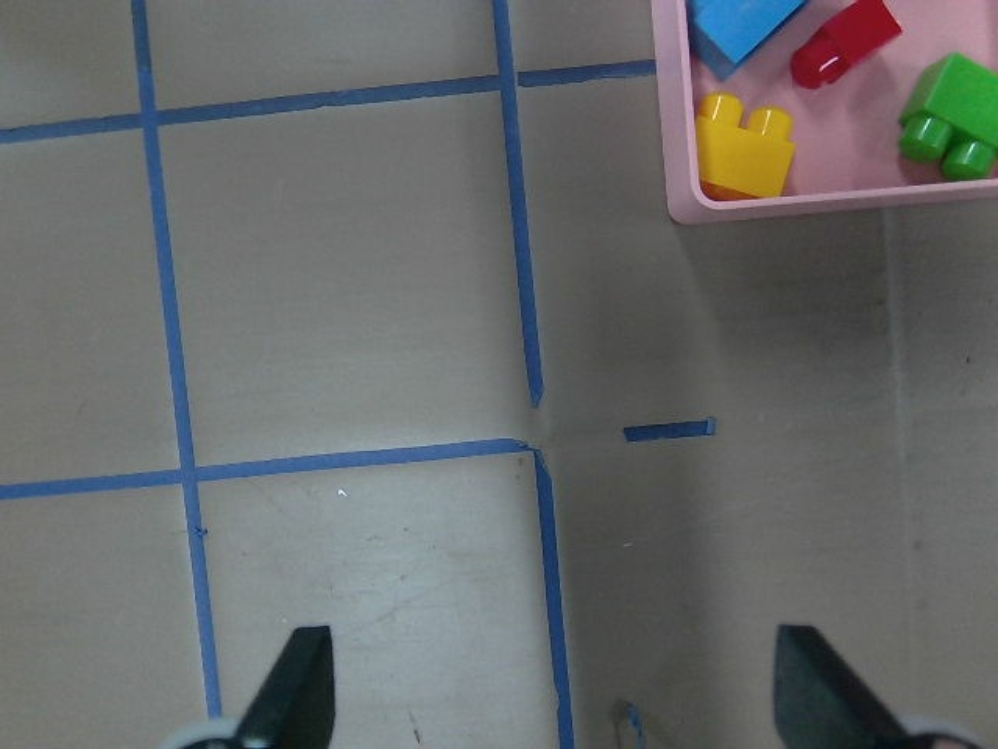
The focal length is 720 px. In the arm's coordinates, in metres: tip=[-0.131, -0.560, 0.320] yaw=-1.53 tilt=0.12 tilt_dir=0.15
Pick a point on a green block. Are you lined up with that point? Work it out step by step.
Green block: pixel (951, 110)
Going straight down, the gripper lands at: (533, 464)
Error right in the image ≈ 0.258 m
Error up in the image ≈ 0.215 m
Image right, in the arm's axes = (cos(yaw), sin(yaw)) = (cos(-1.53), sin(-1.53)) = (0.041, -0.999)
Image up, in the arm's axes = (-sin(yaw), cos(yaw)) = (0.999, 0.041)
Move = error right · image right + error up · image up = 0.258 · (0.041, -0.999) + 0.215 · (0.999, 0.041) = (0.225, -0.249) m
New position = tip + move = (-0.131, -0.560) + (0.225, -0.249) = (0.094, -0.809) m
Length of the move = √(0.225² + (-0.249)²) = 0.336 m
Lined up (within 0.02 m)? 0.336 ≥ 0.02, so no
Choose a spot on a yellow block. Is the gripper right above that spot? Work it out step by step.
Yellow block: pixel (743, 159)
Going straight down, the gripper lands at: (533, 464)
Error right in the image ≈ 0.132 m
Error up in the image ≈ 0.188 m
Image right, in the arm's axes = (cos(yaw), sin(yaw)) = (cos(-1.53), sin(-1.53)) = (0.041, -0.999)
Image up, in the arm's axes = (-sin(yaw), cos(yaw)) = (0.999, 0.041)
Move = error right · image right + error up · image up = 0.132 · (0.041, -0.999) + 0.188 · (0.999, 0.041) = (0.193, -0.124) m
New position = tip + move = (-0.131, -0.560) + (0.193, -0.124) = (0.062, -0.684) m
Length of the move = √(0.193² + (-0.124)²) = 0.229 m
Lined up (within 0.02 m)? 0.229 ≥ 0.02, so no
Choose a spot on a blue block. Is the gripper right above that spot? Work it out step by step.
Blue block: pixel (729, 30)
Going straight down, the gripper lands at: (533, 464)
Error right in the image ≈ 0.123 m
Error up in the image ≈ 0.264 m
Image right, in the arm's axes = (cos(yaw), sin(yaw)) = (cos(-1.53), sin(-1.53)) = (0.041, -0.999)
Image up, in the arm's axes = (-sin(yaw), cos(yaw)) = (0.999, 0.041)
Move = error right · image right + error up · image up = 0.123 · (0.041, -0.999) + 0.264 · (0.999, 0.041) = (0.269, -0.112) m
New position = tip + move = (-0.131, -0.560) + (0.269, -0.112) = (0.138, -0.672) m
Length of the move = √(0.269² + (-0.112)²) = 0.291 m
Lined up (within 0.02 m)? 0.291 ≥ 0.02, so no
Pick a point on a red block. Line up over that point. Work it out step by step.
Red block: pixel (861, 27)
Going straight down, the gripper lands at: (533, 464)
Error right in the image ≈ 0.203 m
Error up in the image ≈ 0.264 m
Image right, in the arm's axes = (cos(yaw), sin(yaw)) = (cos(-1.53), sin(-1.53)) = (0.041, -0.999)
Image up, in the arm's axes = (-sin(yaw), cos(yaw)) = (0.999, 0.041)
Move = error right · image right + error up · image up = 0.203 · (0.041, -0.999) + 0.264 · (0.999, 0.041) = (0.272, -0.192) m
New position = tip + move = (-0.131, -0.560) + (0.272, -0.192) = (0.141, -0.752) m
Length of the move = √(0.272² + (-0.192)²) = 0.333 m
Lined up already (within 0.02 m)? 0.333 ≥ 0.02, so no
